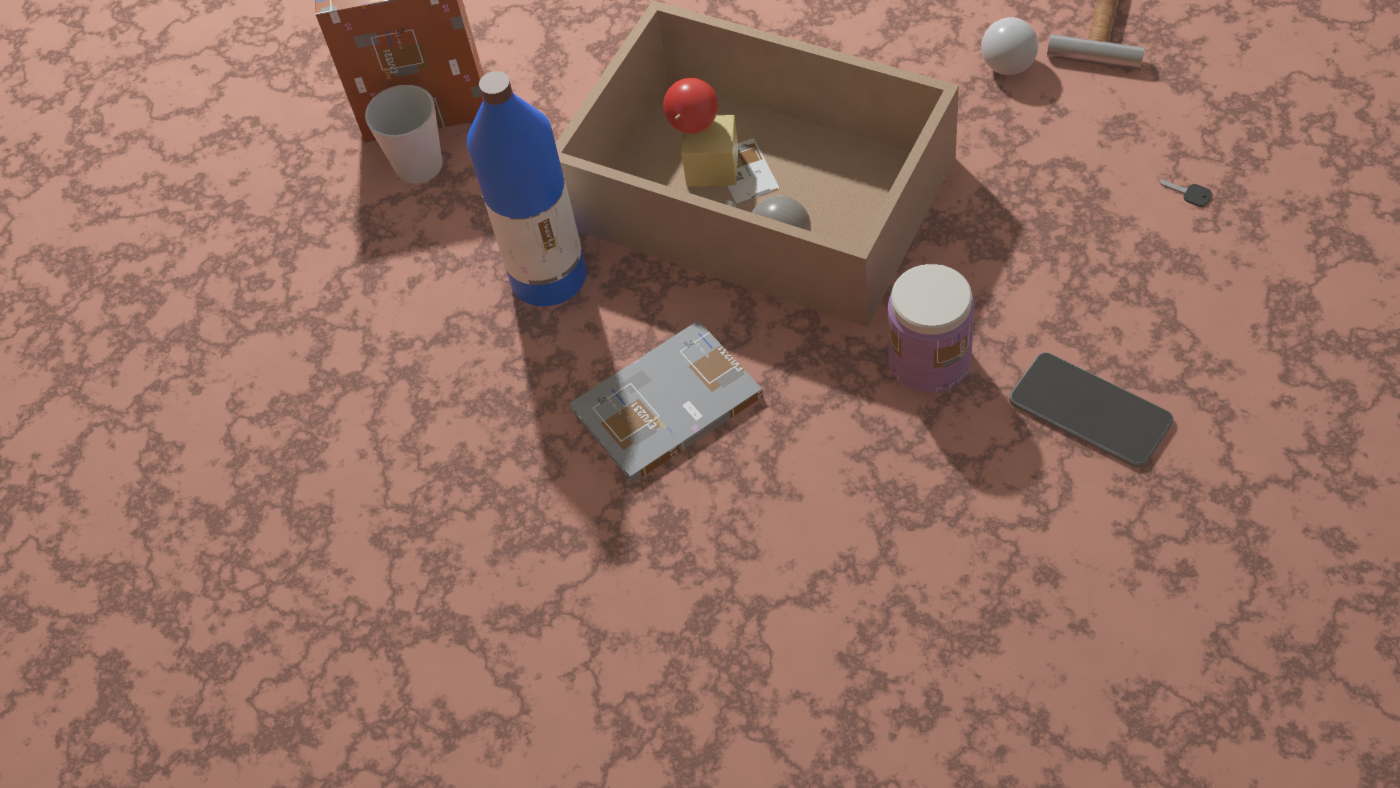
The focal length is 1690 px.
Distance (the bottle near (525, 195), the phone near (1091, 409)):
62 cm
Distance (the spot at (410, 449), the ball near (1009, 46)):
83 cm
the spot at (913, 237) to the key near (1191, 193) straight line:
31 cm
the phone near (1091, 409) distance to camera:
174 cm
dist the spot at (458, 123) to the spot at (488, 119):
39 cm
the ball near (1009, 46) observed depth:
196 cm
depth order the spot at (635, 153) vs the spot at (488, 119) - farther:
the spot at (635, 153)
